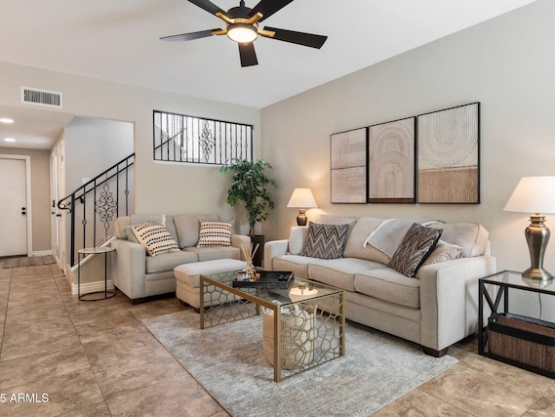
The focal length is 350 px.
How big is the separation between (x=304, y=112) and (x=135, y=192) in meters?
2.58

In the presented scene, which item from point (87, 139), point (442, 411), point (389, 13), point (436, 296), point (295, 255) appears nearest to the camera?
point (442, 411)

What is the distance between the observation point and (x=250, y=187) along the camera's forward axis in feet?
17.1

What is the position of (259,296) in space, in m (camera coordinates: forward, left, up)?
(2.39, 0.12, -0.60)

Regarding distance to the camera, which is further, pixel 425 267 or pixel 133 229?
pixel 133 229

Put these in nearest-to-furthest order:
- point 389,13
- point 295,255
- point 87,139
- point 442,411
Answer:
point 442,411 → point 389,13 → point 295,255 → point 87,139

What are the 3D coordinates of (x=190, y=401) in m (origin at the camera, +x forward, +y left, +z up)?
(1.93, 0.48, -1.06)

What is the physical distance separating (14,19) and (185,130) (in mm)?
2500

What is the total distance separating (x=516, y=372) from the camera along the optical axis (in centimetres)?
218

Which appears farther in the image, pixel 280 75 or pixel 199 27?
pixel 280 75

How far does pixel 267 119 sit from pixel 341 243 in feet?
9.40

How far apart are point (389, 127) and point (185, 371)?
3.03 meters

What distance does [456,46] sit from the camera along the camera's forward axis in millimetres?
3128

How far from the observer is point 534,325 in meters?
2.32

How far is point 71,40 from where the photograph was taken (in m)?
3.35

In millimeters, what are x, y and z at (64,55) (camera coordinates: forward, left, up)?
(3680, 2197, 1585)

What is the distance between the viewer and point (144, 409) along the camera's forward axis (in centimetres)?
187

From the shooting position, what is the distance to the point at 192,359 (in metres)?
2.42

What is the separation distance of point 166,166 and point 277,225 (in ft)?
6.14

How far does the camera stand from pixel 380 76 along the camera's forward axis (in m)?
3.83

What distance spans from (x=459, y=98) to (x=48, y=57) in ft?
13.7

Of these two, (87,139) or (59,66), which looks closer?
(59,66)

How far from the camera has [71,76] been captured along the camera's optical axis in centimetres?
423
